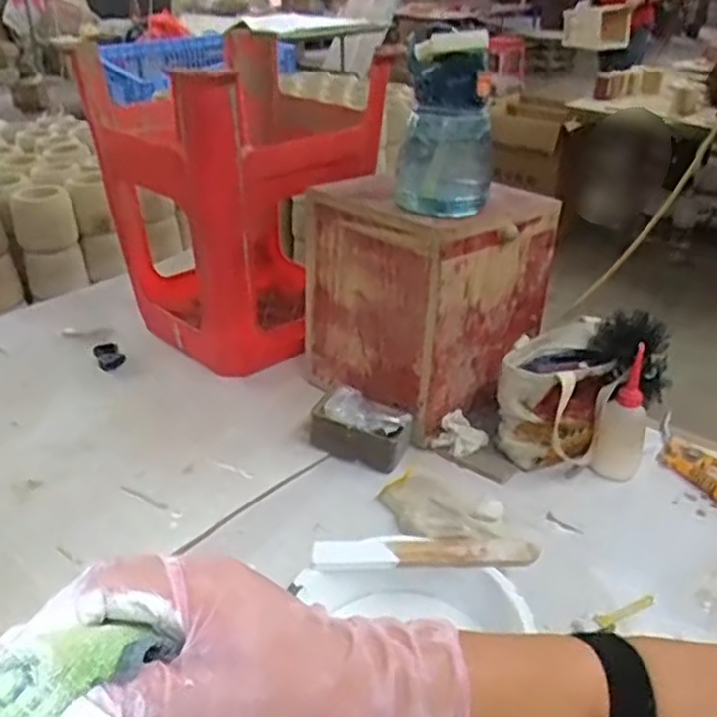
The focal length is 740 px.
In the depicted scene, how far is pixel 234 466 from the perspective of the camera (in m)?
0.953

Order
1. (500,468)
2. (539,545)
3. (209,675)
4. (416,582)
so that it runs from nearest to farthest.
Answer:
1. (209,675)
2. (416,582)
3. (539,545)
4. (500,468)

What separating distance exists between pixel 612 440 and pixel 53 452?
29.05 inches

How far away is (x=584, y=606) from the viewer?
0.762 meters

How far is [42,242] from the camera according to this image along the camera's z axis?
1.774 metres

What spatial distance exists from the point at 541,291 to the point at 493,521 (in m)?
0.355

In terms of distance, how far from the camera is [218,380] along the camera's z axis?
1.164m

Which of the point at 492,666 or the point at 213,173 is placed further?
the point at 213,173

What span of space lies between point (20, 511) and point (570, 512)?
0.657 m

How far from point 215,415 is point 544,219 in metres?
0.542

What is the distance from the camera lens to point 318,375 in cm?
112.1

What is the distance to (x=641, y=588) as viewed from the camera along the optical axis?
793 mm

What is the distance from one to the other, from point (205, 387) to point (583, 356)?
57.2cm

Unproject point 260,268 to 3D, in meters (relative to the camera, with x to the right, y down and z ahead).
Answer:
(-0.180, -0.166, 1.356)

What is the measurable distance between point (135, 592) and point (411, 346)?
2.351ft

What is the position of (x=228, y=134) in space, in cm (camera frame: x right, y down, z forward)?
(-16.5, -28.5, 93.7)

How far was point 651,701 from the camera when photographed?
1.006ft

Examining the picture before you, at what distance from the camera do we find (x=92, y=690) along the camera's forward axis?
9.06 inches

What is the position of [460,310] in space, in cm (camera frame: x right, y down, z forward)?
(13.0, -6.1, 93.8)

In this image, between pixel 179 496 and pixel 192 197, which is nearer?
pixel 179 496

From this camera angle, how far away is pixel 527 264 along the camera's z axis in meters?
1.010

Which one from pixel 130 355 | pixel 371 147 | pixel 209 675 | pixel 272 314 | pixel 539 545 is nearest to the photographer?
pixel 209 675

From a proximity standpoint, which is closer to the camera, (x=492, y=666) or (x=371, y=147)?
(x=492, y=666)
